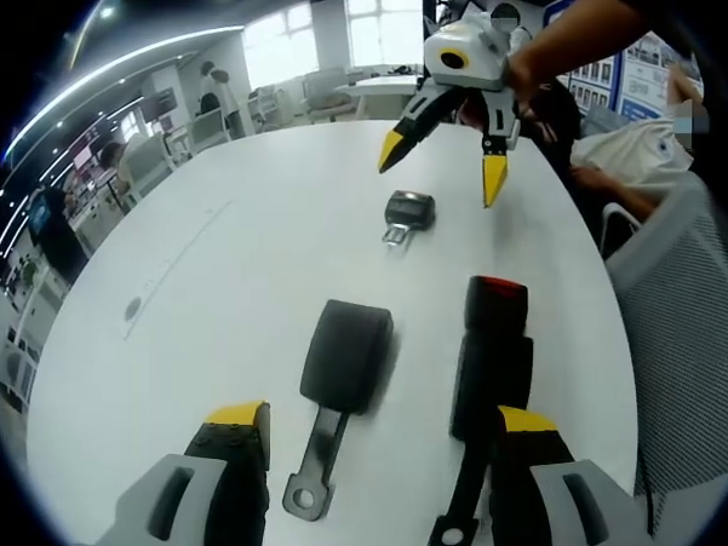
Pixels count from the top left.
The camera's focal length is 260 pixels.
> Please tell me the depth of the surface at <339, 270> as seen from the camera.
251 mm.
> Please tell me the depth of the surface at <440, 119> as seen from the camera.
234 mm.
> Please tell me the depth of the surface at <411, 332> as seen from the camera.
195 mm.
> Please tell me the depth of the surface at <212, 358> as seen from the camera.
195 mm.
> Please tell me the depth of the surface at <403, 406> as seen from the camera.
156 mm.
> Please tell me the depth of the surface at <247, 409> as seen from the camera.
87 mm.
